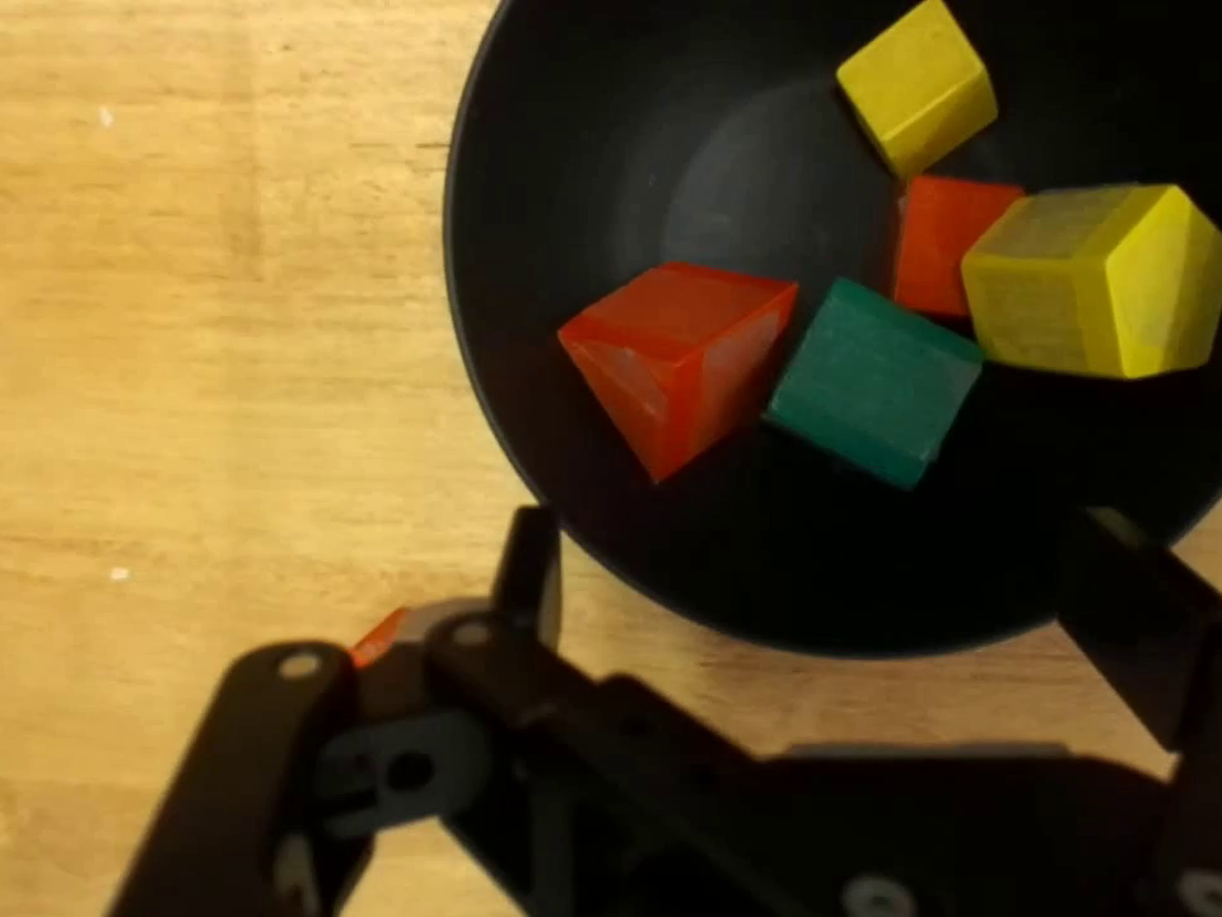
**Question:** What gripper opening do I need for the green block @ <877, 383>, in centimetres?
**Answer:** 4.0

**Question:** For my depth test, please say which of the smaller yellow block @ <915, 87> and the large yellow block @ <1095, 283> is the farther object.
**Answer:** smaller yellow block

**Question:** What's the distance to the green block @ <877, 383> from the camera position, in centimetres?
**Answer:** 22.1

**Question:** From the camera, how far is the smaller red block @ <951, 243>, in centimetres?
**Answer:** 22.7

